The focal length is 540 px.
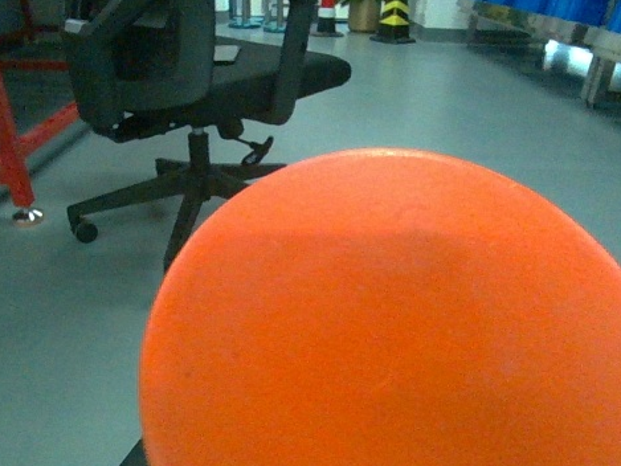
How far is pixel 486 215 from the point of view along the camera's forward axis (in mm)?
76

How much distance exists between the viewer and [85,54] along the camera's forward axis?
0.964m

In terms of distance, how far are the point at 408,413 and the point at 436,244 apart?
0.023 meters

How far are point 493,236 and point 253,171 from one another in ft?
4.741

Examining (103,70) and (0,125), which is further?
(0,125)

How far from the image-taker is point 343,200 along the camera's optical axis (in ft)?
0.256

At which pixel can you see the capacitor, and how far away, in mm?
(420, 372), 67 mm

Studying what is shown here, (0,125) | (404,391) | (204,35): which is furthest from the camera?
(0,125)

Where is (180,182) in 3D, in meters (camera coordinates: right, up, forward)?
(-0.311, 0.122, 1.276)

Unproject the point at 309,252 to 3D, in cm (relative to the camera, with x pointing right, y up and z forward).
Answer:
(0.0, -0.3, 7.4)

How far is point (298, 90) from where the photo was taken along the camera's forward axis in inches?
42.73

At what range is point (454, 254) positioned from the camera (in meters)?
0.073

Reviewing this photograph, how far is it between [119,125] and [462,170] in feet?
3.664

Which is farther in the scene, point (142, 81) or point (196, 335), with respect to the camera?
point (142, 81)

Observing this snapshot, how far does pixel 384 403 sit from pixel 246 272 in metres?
0.025

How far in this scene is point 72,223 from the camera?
1.287 metres

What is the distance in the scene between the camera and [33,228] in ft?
4.478

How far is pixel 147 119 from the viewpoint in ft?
3.669
